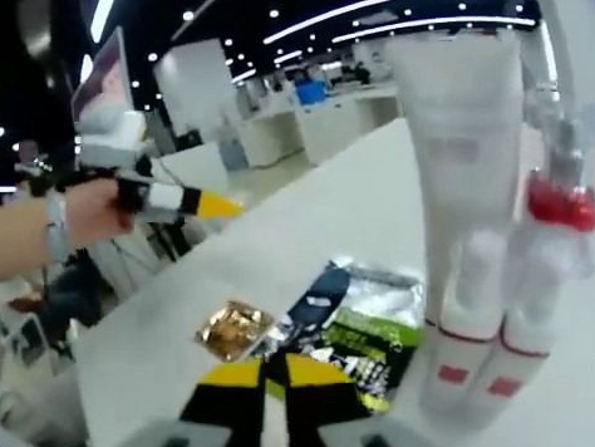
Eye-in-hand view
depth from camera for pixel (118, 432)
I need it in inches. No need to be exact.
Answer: 5in
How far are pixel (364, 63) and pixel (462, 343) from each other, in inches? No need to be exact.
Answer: 207in
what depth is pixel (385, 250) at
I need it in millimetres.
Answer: 275mm
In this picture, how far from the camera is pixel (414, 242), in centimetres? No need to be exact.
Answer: 27cm
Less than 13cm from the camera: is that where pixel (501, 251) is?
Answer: Yes
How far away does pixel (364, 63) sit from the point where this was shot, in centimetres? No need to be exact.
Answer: 417cm
